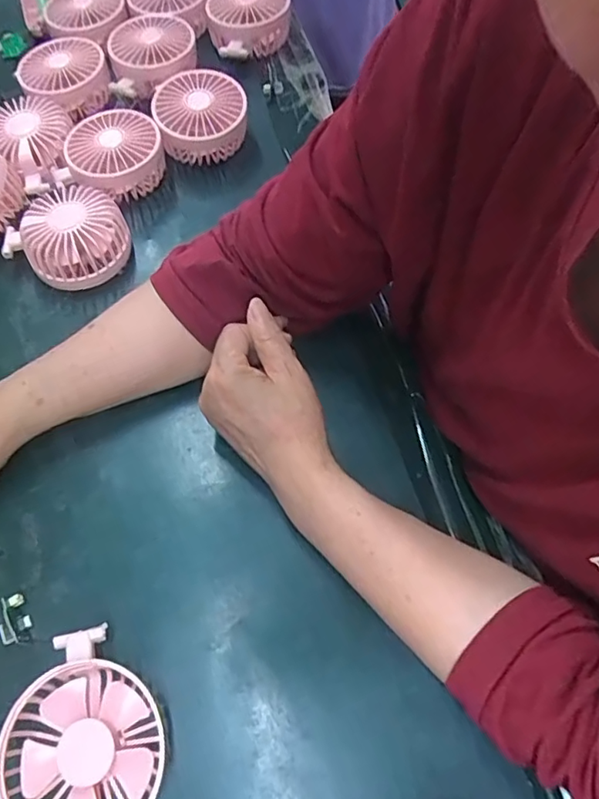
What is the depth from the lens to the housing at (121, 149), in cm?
51.3
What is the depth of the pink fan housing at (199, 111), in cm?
53.8
